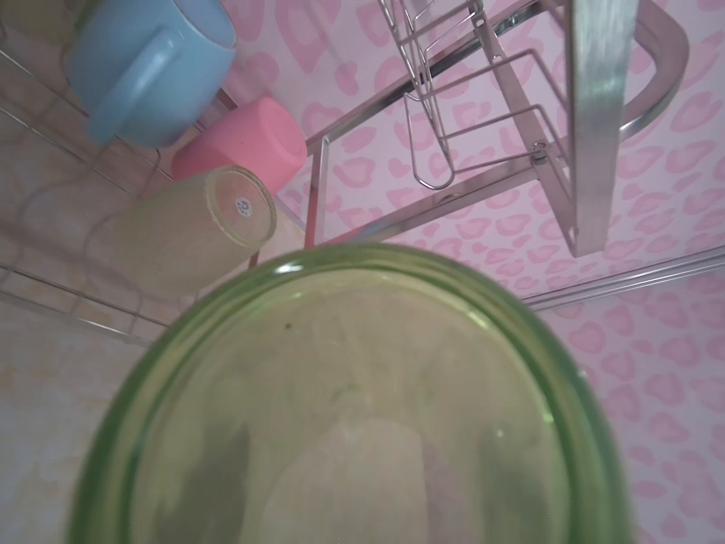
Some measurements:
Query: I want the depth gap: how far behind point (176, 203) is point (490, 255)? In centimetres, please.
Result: 47.0 cm
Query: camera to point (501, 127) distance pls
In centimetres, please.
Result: 43.5 cm
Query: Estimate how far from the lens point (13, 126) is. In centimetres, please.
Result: 22.9 cm
